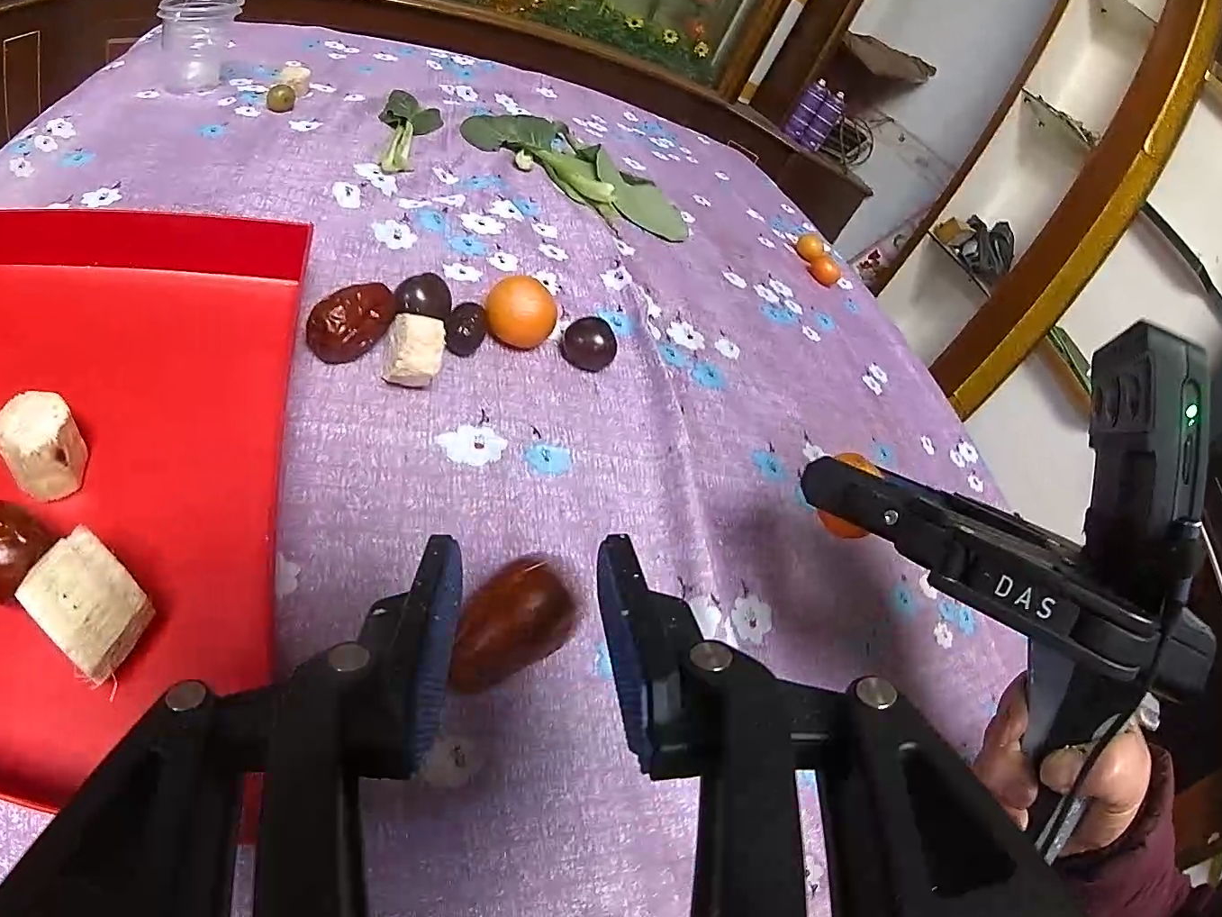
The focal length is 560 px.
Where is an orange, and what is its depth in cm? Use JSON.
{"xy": [520, 305], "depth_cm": 25.4}
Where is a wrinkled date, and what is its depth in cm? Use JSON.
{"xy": [349, 322], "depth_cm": 21.7}
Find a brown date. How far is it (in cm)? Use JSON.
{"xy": [520, 619], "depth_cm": 15.1}
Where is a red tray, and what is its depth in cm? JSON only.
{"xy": [159, 322], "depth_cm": 19.9}
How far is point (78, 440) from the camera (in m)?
0.142
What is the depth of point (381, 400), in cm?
22.1
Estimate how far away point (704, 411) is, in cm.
29.4
